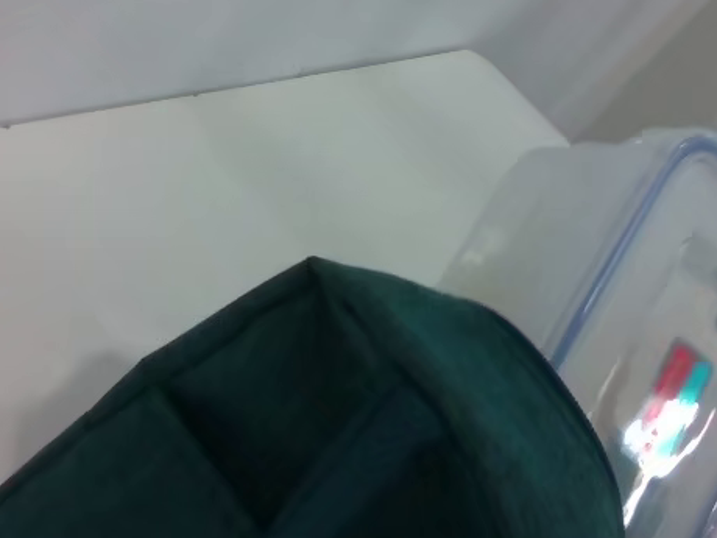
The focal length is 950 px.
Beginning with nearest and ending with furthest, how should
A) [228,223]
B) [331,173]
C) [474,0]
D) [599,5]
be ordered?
1. [228,223]
2. [331,173]
3. [474,0]
4. [599,5]

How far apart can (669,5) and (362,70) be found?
0.706m

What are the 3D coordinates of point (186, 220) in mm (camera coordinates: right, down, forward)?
(-88, -25, 483)

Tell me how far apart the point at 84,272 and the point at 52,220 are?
0.100 feet

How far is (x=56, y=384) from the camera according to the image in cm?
37.4

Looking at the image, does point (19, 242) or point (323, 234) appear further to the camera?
point (323, 234)

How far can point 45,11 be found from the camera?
0.401 m

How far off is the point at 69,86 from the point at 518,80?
0.677 metres

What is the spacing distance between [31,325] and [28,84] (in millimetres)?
120

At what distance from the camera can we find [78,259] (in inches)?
16.64

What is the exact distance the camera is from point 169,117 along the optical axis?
0.529 m

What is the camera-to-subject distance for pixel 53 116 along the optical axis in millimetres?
472

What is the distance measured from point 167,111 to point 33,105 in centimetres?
9.4

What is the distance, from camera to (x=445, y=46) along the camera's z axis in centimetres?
79.2

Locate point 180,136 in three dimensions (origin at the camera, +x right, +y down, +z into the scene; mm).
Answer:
(-99, -74, 524)

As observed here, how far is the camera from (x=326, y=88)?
656mm

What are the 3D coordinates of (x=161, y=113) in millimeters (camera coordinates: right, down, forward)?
(-110, -87, 528)

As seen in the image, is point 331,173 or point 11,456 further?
point 331,173

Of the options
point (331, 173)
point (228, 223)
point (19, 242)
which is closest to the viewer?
point (19, 242)

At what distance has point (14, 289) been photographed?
1.286 ft

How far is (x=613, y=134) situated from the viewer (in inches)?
60.30

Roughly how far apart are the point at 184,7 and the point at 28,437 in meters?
0.229

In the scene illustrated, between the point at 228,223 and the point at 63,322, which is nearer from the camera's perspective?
the point at 63,322
